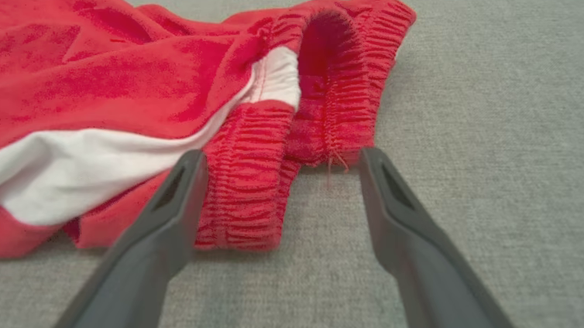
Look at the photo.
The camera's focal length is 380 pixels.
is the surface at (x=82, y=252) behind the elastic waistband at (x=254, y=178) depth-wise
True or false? True.
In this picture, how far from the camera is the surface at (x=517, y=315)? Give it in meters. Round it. 0.11 m or so.
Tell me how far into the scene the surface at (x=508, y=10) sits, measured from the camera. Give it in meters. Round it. About 0.24 m.
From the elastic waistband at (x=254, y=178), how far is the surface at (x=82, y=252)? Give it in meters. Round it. It's about 0.07 m.
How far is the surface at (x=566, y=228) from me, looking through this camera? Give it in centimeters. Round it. Close to 13 cm.
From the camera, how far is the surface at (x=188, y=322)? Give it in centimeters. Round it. I'd estimate 11 cm.
